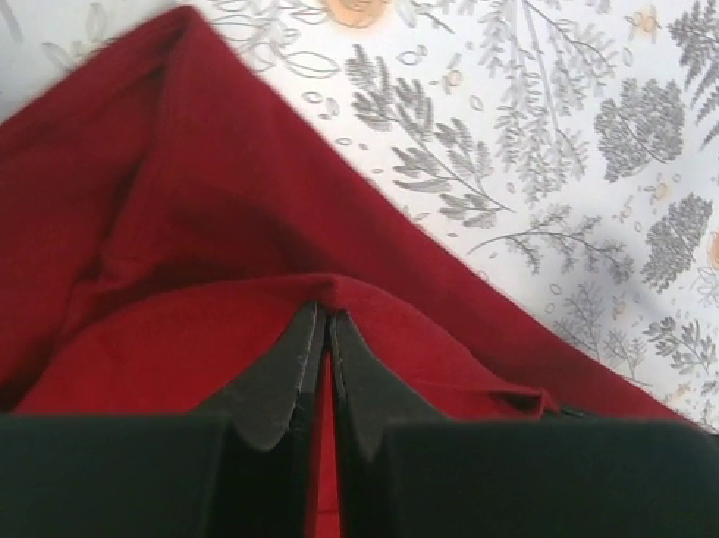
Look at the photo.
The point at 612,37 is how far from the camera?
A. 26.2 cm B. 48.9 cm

A. 26.2 cm

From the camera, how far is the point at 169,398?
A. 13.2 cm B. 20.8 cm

B. 20.8 cm

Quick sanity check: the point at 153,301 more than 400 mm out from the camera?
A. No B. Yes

A. No

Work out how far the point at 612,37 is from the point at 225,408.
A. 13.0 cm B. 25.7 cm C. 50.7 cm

B. 25.7 cm

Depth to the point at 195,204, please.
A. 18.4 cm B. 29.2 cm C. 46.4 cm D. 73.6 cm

A. 18.4 cm

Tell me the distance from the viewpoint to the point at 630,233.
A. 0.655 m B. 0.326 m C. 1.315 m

B. 0.326 m

